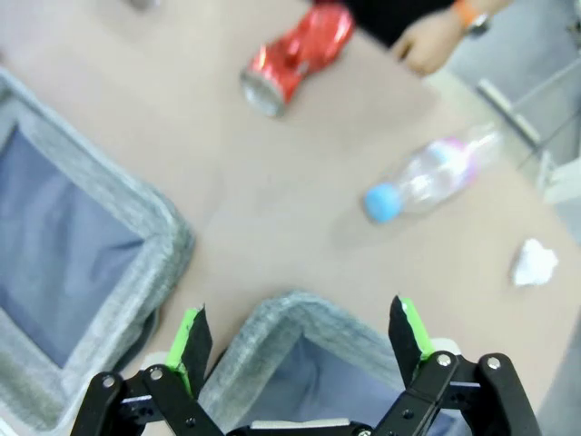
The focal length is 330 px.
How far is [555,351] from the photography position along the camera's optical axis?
32.6 centimetres

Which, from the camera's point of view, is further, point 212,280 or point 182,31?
point 182,31

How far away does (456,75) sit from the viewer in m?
1.58

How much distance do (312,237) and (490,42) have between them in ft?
6.04

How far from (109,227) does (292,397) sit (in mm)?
221

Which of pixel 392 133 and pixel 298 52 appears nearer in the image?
pixel 298 52

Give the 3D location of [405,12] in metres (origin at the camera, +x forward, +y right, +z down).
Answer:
(0.418, 0.182, -0.332)

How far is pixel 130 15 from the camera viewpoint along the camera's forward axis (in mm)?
305

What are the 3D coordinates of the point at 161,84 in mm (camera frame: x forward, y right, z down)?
(298, -128, -143)

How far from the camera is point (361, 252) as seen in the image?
0.30 meters

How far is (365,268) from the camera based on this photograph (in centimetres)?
30.2

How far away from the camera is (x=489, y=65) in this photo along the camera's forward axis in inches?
58.21

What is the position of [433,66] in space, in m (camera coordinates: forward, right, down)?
(0.452, 0.231, -0.254)

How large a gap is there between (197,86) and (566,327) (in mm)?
561

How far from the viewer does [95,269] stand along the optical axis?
0.26 metres

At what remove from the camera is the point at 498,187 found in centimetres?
34.2

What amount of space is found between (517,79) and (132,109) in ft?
6.52

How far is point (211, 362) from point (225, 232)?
0.379 feet

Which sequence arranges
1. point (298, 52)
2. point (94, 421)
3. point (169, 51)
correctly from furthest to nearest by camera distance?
point (169, 51) > point (298, 52) > point (94, 421)

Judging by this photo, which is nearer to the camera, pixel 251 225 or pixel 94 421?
pixel 94 421

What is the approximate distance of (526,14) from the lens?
1.17m

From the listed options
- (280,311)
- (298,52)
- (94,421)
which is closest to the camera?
(94,421)
